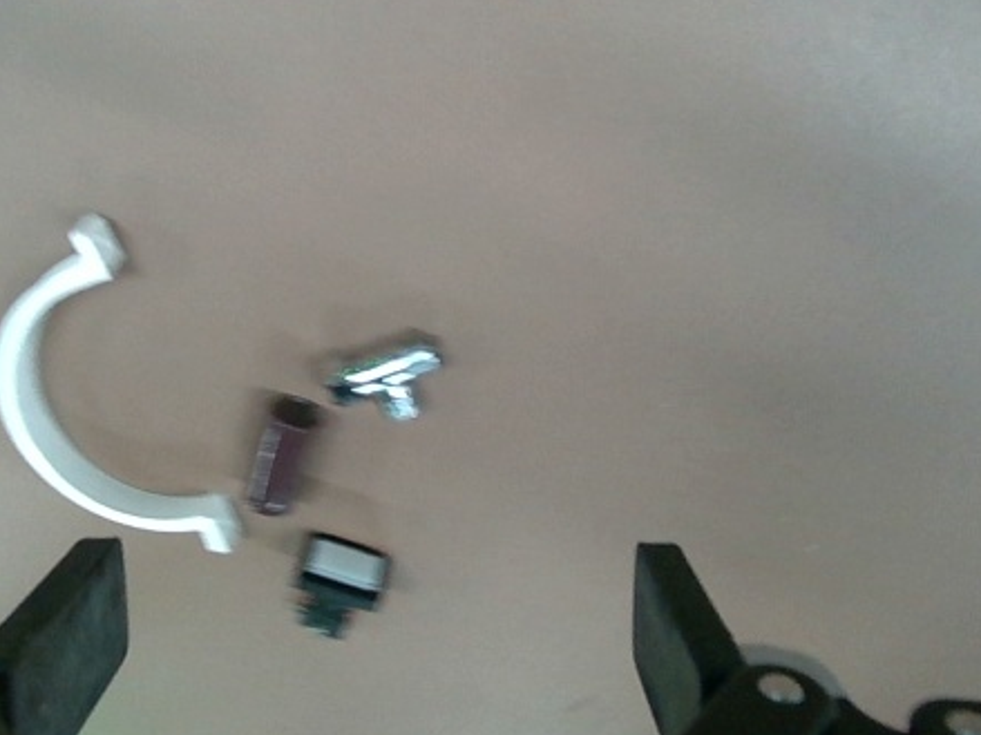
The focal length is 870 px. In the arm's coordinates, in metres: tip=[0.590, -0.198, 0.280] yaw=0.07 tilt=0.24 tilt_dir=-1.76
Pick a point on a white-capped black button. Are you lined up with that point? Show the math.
White-capped black button: at (340, 570)
Spot straight below the gripper: (447, 211)
Gap right in the image ≈ -0.063 m
Gap up in the image ≈ -0.205 m
Image right, in the arm's axes = (cos(yaw), sin(yaw)) = (cos(0.07), sin(0.07)) = (0.998, 0.070)
Image up, in the arm's axes = (-sin(yaw), cos(yaw)) = (-0.070, 0.998)
Move = gap right · image right + gap up · image up = -0.063 · (0.998, 0.070) + (-0.205) · (-0.070, 0.998) = (-0.049, -0.209) m
Goal = tip + move = (0.590, -0.198) + (-0.049, -0.209) = (0.541, -0.407) m
Distance to move = √((-0.049)² + (-0.209)²) = 0.215 m
Lined up (within 0.02 m)? 0.215 ≥ 0.02, so no
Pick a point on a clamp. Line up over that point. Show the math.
Clamp: at (48, 434)
Spot straight below the gripper: (447, 211)
Gap right in the image ≈ -0.227 m
Gap up in the image ≈ -0.128 m
Image right, in the arm's axes = (cos(yaw), sin(yaw)) = (cos(0.07), sin(0.07)) = (0.998, 0.070)
Image up, in the arm's axes = (-sin(yaw), cos(yaw)) = (-0.070, 0.998)
Move = gap right · image right + gap up · image up = -0.227 · (0.998, 0.070) + (-0.128) · (-0.070, 0.998) = (-0.218, -0.144) m
Goal = tip + move = (0.590, -0.198) + (-0.218, -0.144) = (0.372, -0.342) m
Distance to move = √((-0.218)² + (-0.144)²) = 0.261 m
Lined up to begin with (within 0.02 m)? 0.261 ≥ 0.02, so no
